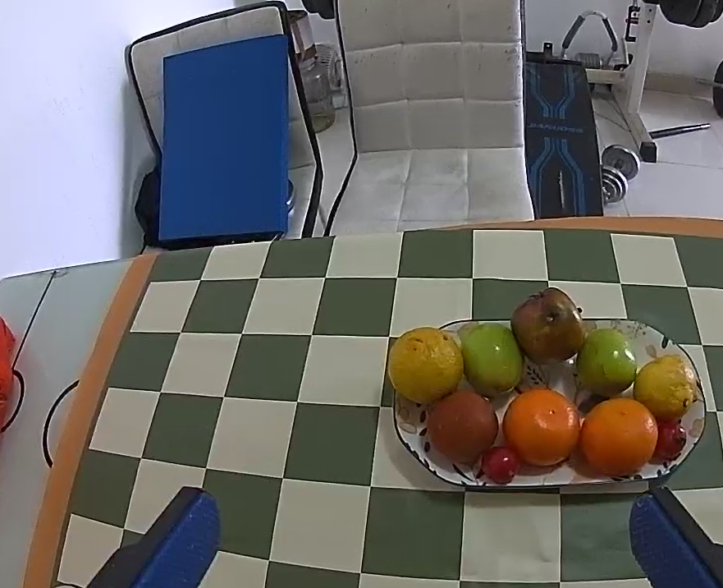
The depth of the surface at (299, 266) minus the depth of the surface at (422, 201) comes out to -47.9 cm.
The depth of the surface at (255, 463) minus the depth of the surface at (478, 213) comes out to -56.5 cm.
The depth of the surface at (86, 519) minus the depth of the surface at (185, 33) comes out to -57.0 cm.
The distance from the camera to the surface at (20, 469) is 47.7 cm.
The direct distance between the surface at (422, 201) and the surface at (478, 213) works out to 12.5 cm.
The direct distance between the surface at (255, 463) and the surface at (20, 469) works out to 32.3 cm.
